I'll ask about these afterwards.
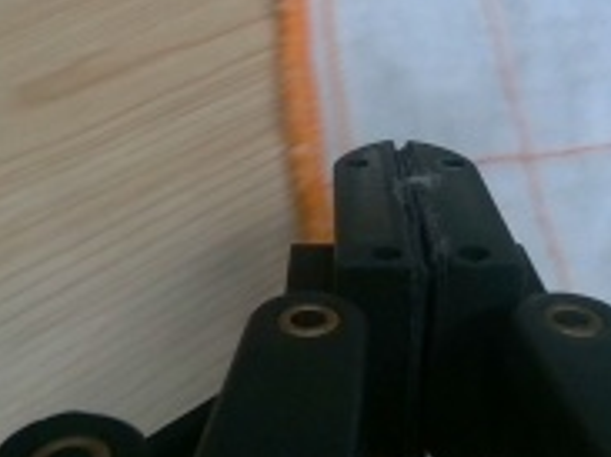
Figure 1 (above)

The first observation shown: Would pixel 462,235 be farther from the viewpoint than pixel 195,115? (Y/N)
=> N
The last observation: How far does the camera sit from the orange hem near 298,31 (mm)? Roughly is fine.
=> 157 millimeters
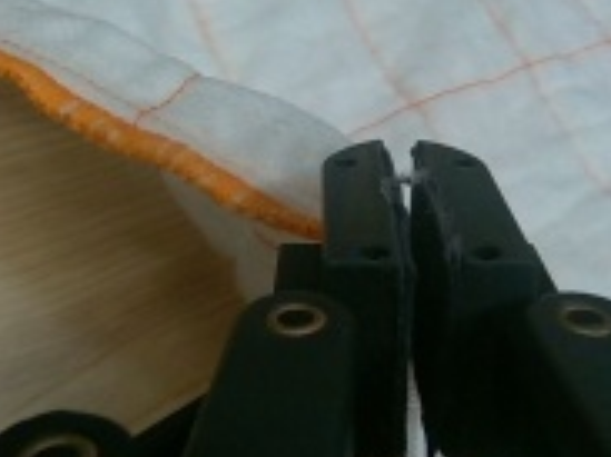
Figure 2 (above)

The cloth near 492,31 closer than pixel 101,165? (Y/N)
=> N
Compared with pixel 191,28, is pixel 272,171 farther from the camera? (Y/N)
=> N
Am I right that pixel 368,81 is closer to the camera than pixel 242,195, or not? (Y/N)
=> N
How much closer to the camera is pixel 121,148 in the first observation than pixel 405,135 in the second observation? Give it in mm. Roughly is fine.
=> 46 millimeters
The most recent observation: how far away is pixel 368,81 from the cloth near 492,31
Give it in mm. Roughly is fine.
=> 52 millimeters
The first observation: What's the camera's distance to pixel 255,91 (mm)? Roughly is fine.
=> 151 millimeters
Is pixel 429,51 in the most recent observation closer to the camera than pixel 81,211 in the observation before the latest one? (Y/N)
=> N
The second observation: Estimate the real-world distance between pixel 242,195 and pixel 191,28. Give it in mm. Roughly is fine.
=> 87 millimeters
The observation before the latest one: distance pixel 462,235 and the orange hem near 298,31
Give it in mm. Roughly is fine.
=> 90 millimeters
